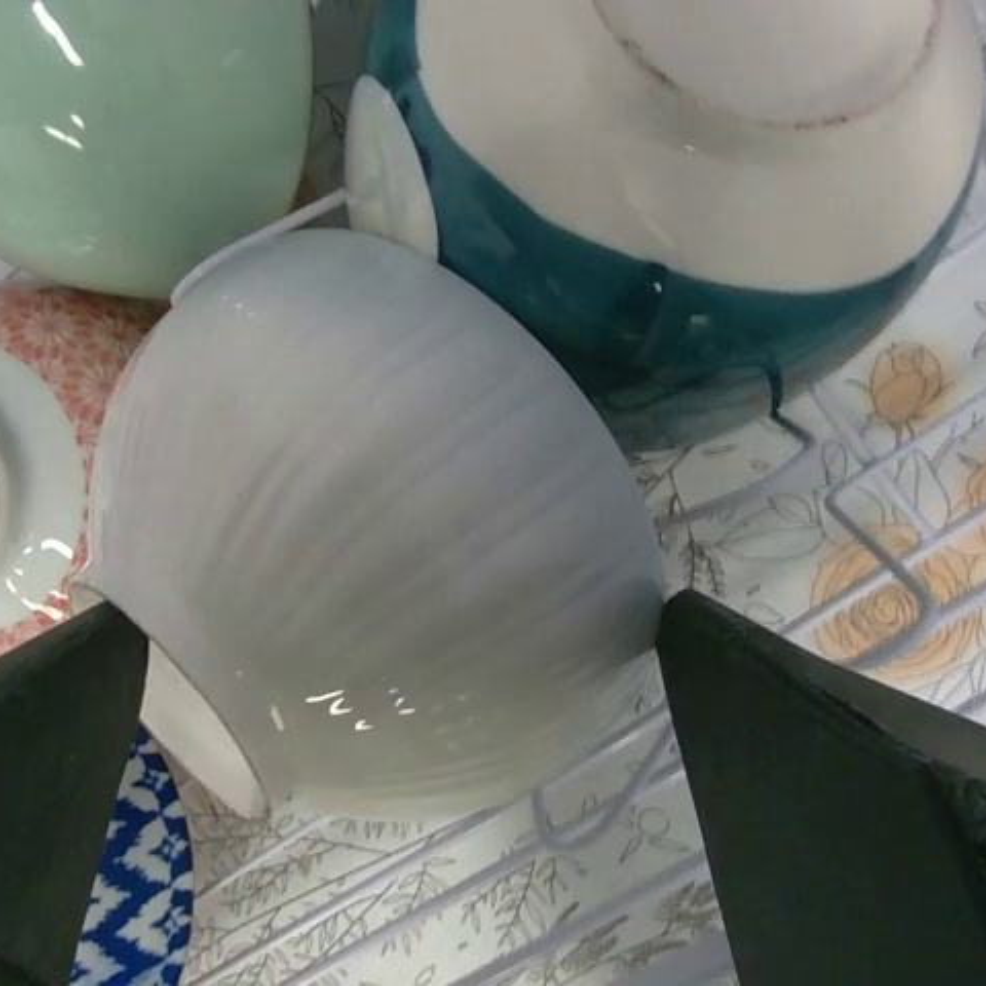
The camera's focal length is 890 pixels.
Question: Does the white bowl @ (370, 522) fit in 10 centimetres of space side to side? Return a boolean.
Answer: true

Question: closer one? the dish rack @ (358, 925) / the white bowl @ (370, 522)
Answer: the white bowl

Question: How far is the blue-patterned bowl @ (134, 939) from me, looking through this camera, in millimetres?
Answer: 219 millimetres

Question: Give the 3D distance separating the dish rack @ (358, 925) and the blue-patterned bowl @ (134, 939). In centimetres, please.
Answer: 7.6 centimetres

